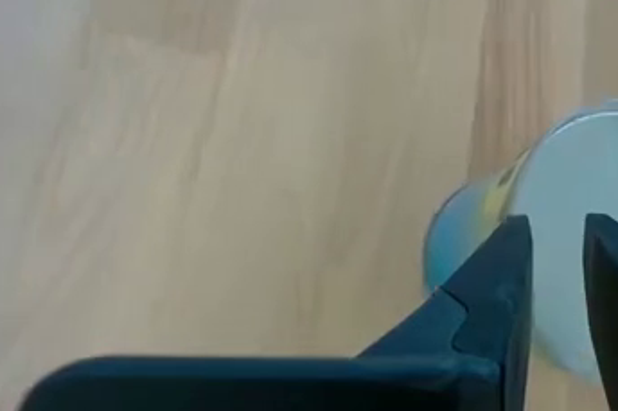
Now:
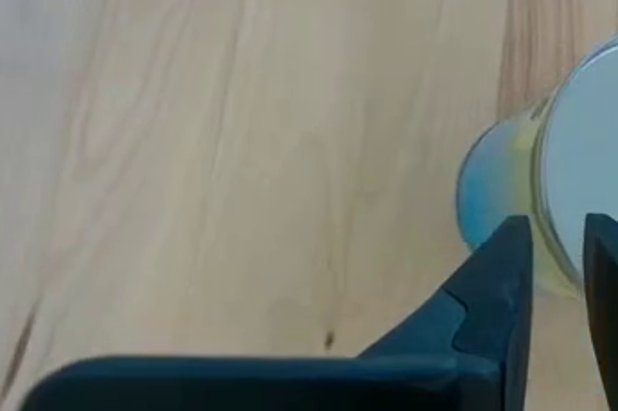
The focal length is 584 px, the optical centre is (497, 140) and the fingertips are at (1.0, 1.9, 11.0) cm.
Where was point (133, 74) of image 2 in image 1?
[110, 128]
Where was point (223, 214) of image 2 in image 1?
[195, 267]
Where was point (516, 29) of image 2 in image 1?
[487, 92]
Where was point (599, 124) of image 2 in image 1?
[567, 188]
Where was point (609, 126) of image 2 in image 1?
[577, 189]
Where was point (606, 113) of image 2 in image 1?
[573, 177]
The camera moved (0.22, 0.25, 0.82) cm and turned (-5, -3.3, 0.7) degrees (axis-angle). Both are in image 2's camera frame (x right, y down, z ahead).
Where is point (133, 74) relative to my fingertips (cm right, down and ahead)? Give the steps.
Same point in image 1: (110, 128)
Lens distortion: small
Corrected for the turn = (110, 128) rotated by (5, 3.3, -0.7) degrees = (154, 83)
Disparity in x = 154 - 133 = 21 px
Pixels from centre = 154 - 497 = -343 px
Depth = (focal length · move right - pixels from centre · move ahead) / disparity = (584 · 0.22 - (-343) · 0.82) / 21 = (128.48 - (-281.26)) / 21 = 409.74 / 21 = 19.5 cm
Right of the camera = (x - centre x) · depth / focal length = (133 - 497) · 19.5 / 584 = -12.2 cm
Down from the camera = (y - centre y) · depth / focal length = (74 - 140) · 19.5 / 584 = -2.2 cm
From the fingertips = (right, down, depth) - fingertips = (-12.2, -2.2, 19.5) - (1.0, 1.9, 11.0) = (-13.2, -4.1, 8.5) cm
If I closed now, would that point be between the fingertips? no
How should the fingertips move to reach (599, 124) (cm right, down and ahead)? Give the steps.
Same point in image 1: (567, 188)
Lens distortion: small
Corrected for the turn = (567, 188) rotated by (5, 3.3, -0.7) degrees = (601, 136)
Disparity in y = 136 - 124 = 12 px
Pixels from centre = 136 - 140 = -4 px
Depth = (focal length · move down - pixels from centre · move ahead) / disparity = (584 · 0.25 - (-4) · 0.82) / 12 = (146 - (-3.28)) / 12 = 149.28 / 12 = 12.4 cm
Right of the camera = (x - centre x) · depth / focal length = (599 - 497) · 12.4 / 584 = 2.2 cm
Down from the camera = (y - centre y) · depth / focal length = (124 - 140) · 12.4 / 584 = -0.3 cm
From the fingertips = (right, down, depth) - fingertips = (2.2, -0.3, 12.4) - (1.0, 1.9, 11.0) = (1.2, -2.2, 1.4) cm
If I closed now, would that point be between the fingertips? no
